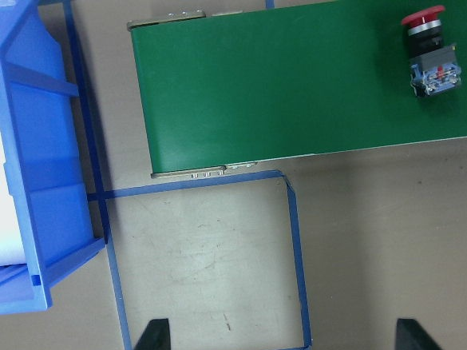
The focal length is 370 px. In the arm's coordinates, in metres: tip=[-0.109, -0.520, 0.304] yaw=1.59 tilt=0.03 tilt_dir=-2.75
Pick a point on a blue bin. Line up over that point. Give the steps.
Blue bin: pixel (43, 171)
Going straight down, the gripper lands at: (272, 217)
Gap right in the image ~ -0.234 m
Gap up in the image ~ 0.067 m
Image right, in the arm's axes = (cos(yaw), sin(yaw)) = (cos(1.59), sin(1.59)) = (-0.019, 1.000)
Image up, in the arm's axes = (-sin(yaw), cos(yaw)) = (-1.000, -0.019)
Move = gap right * image right + gap up * image up = -0.234 * (-0.019, 1.000) + 0.067 * (-1.000, -0.019) = (-0.063, -0.235) m
Goal = tip + move = (-0.109, -0.520) + (-0.063, -0.235) = (-0.172, -0.755) m
Distance to move = sqrt((-0.063)**2 + (-0.235)**2) = 0.243 m
Lined up already (within 0.02 m)? 0.243 >= 0.02, so no
